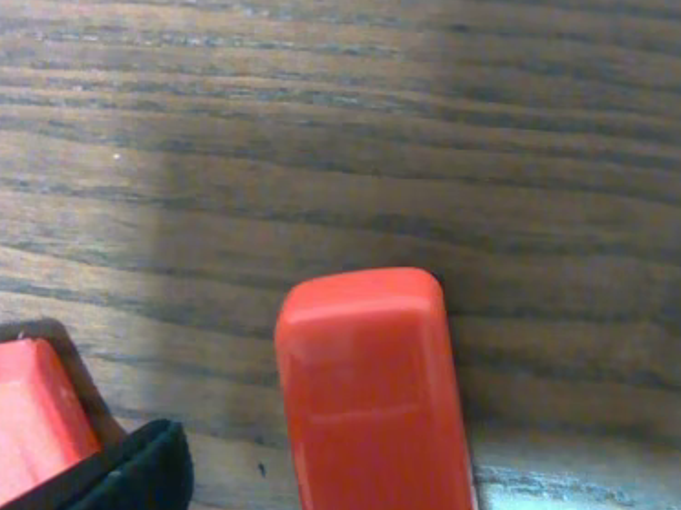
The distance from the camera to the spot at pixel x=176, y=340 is 11 centimetres.
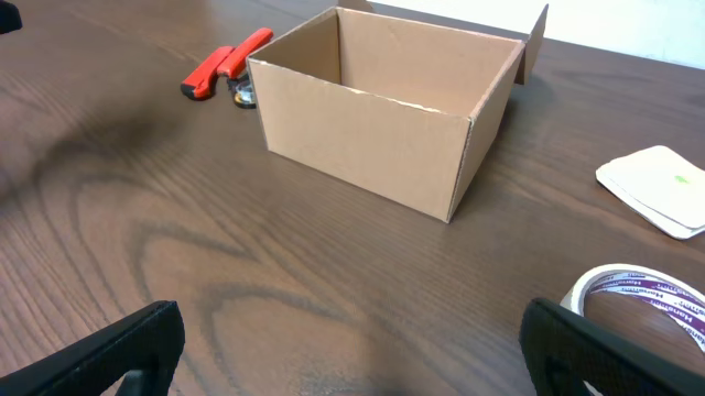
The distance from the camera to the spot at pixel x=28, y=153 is 38 centimetres.
